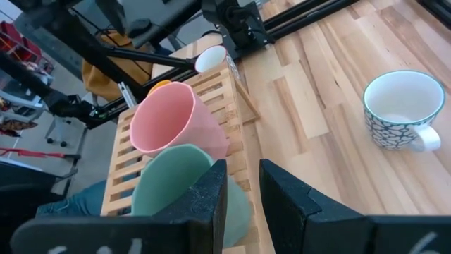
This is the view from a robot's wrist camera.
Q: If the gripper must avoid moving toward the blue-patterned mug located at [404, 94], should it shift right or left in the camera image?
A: Left.
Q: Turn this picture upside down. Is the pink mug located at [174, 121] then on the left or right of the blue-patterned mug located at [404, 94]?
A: Right.
